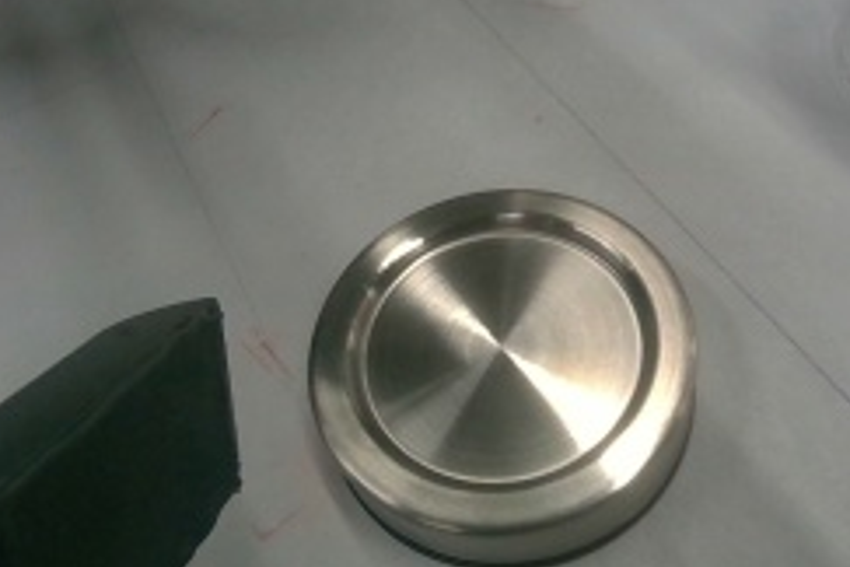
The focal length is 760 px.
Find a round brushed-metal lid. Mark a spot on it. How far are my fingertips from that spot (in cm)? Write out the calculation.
Where the fingertips would meet: pixel (597, 323), depth: about 11.2 cm
Round brushed-metal lid: pixel (505, 337), depth: about 14.2 cm
Ahead = object depth - fingertip depth = 14.2 - 11.2 = 3.0 cm
Right of the fingertips: about -1.5 cm
Down from the fingertips: about 0.4 cm
Straight-line distance = sqrt(ahead^2 + right^2 + down^2) = sqrt(3.0^2 + (-1.5)^2 + 0.4^2) = 3.4 cm
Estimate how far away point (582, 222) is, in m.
0.153
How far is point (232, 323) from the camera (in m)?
0.170
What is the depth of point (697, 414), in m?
0.149
